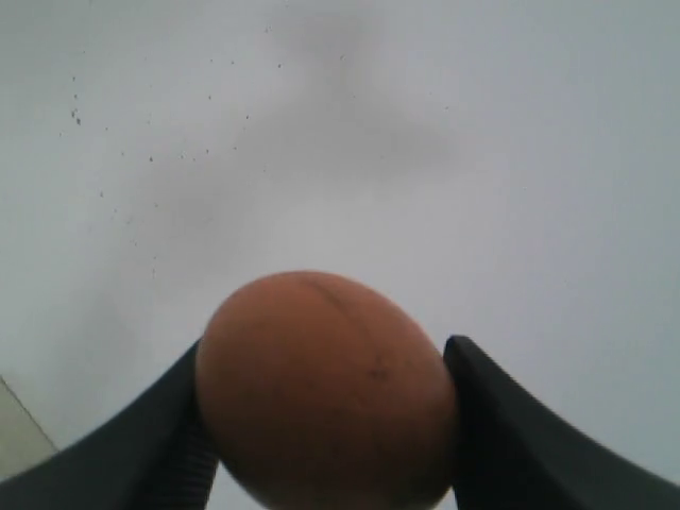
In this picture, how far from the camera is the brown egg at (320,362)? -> About 8.3 centimeters.
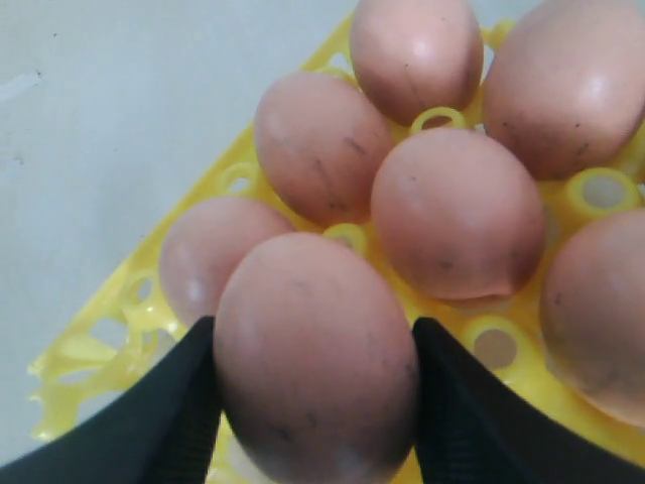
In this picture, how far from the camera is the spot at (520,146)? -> About 13.9 centimeters.
